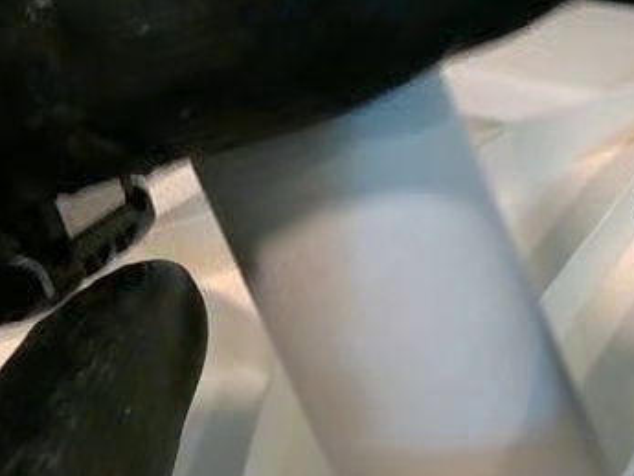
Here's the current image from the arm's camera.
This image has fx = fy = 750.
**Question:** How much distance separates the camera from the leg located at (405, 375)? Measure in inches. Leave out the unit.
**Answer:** 3.4

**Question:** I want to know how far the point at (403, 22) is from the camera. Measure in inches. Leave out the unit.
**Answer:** 2.5

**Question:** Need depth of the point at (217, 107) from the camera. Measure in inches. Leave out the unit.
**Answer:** 2.7

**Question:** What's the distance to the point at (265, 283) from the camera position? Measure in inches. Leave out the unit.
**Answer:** 3.4

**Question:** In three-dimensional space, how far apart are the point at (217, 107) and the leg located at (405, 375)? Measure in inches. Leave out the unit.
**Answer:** 1.5

